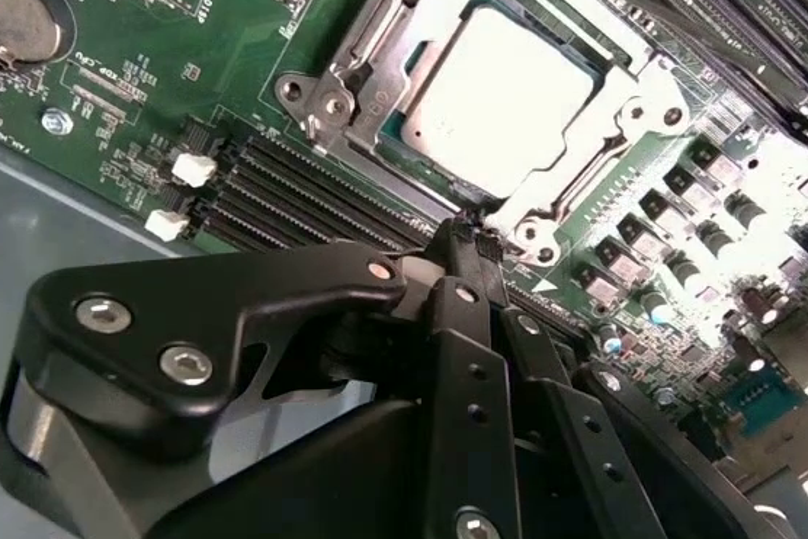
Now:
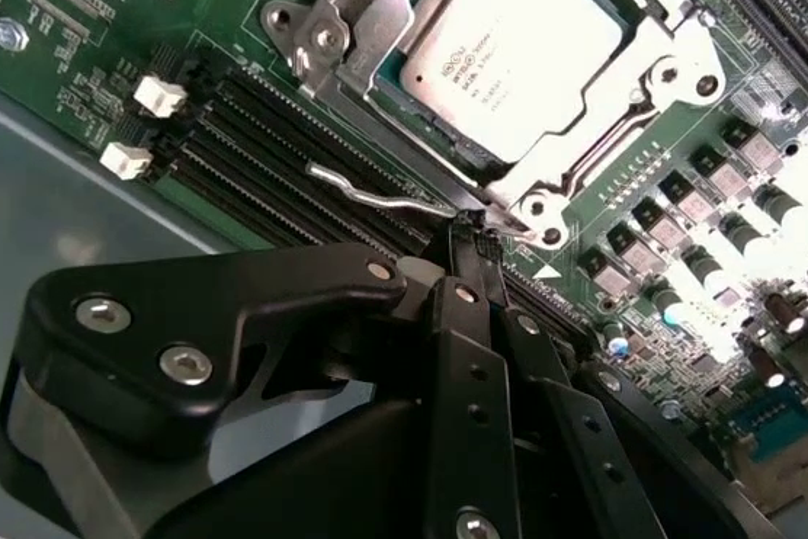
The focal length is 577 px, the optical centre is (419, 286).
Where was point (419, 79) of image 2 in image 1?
[417, 134]
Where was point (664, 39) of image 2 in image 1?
[630, 83]
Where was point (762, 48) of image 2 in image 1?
[718, 81]
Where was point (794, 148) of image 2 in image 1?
[755, 163]
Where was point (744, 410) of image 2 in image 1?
[733, 391]
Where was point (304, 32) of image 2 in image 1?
[314, 101]
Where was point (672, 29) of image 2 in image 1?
[636, 74]
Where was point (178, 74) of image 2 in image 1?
[209, 151]
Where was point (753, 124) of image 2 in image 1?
[717, 145]
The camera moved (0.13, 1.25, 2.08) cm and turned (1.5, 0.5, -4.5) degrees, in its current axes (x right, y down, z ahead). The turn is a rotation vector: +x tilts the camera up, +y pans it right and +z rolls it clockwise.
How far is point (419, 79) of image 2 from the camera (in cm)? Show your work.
Match in image 1: (417, 134)
Lens distortion: small
Corrected for the turn = (417, 134) rotated by (-1.5, -0.5, 4.5) degrees = (423, 150)
Disparity in y = 150 - 79 = 71 px
Pixels from centre = 150 - 286 = -136 px
Depth = (focal length * move down - pixels from centre * move ahead) / disparity = (577 * 1.25 - (-136) * 2.08) / 71 = (721.25 - (-282.88)) / 71 = 1004.13 / 71 = 14.1 cm
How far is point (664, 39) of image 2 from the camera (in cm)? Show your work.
Match in image 1: (630, 83)
Lens distortion: small
Corrected for the turn = (630, 83) rotated by (-1.5, -0.5, 4.5) degrees = (637, 117)
Disparity in y = 117 - 39 = 78 px
Pixels from centre = 117 - 286 = -169 px
Depth = (focal length * move down - pixels from centre * move ahead) / disparity = (577 * 1.25 - (-169) * 2.08) / 78 = (721.25 - (-351.52)) / 78 = 1072.77 / 78 = 13.8 cm
